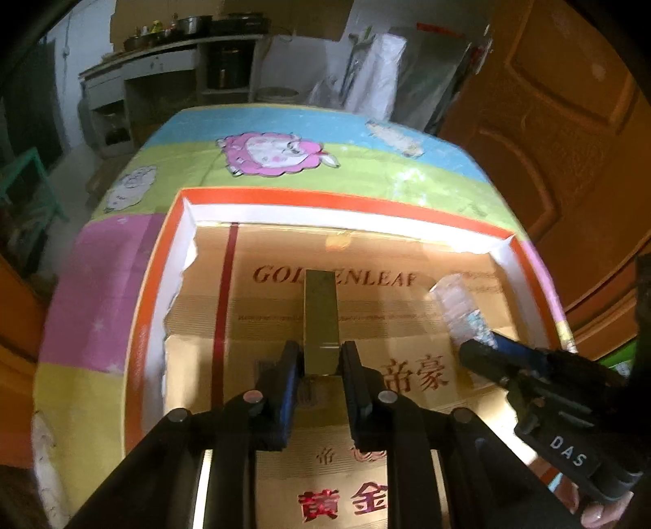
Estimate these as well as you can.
whether point (470,197) is farther from the viewer than the gold bar at pixel (322,313)
Format: JSON
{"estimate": true}
Q: distance between the gold bar at pixel (322,313) and point (470,197) in centimetres? No need to be exact. Format: JSON
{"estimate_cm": 29}
Give the depth of point (448,207) relative to the camera. (Unit: centimetres) No need to be exact. Format: JSON
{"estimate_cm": 25}
Is point (380,231) less than 30 cm from the camera? Format: JSON
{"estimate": true}
